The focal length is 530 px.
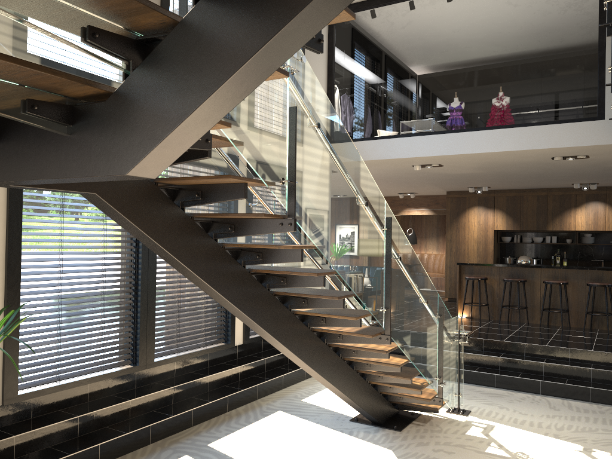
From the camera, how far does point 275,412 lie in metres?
5.95

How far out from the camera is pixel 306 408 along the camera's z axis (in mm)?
6105

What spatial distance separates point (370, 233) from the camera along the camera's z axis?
158 inches

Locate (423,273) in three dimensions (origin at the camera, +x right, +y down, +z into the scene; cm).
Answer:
(113, 35, 509)

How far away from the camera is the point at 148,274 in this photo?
559 centimetres

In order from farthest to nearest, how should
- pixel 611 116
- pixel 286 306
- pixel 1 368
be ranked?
1. pixel 611 116
2. pixel 1 368
3. pixel 286 306

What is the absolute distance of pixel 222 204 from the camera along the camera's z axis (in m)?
4.19

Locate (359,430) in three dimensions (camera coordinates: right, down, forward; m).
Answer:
(0.55, 1.98, 5.44)

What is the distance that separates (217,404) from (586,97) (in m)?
26.8

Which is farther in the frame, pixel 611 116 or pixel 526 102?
pixel 526 102

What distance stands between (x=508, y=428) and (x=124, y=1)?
556 cm

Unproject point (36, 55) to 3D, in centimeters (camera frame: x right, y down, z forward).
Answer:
(-145, -97, 285)

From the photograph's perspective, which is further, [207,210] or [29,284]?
[29,284]

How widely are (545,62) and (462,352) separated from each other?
88.0 ft

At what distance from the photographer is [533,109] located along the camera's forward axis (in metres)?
28.1

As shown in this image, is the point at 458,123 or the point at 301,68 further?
the point at 458,123

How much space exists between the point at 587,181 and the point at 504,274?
285 cm

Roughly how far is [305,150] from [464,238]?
10.5 metres

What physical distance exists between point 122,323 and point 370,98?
28.3 m

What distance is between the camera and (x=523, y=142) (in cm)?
728

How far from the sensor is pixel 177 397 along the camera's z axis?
5.63m

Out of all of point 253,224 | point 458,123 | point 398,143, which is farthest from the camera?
point 458,123

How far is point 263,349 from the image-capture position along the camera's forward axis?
24.5 ft
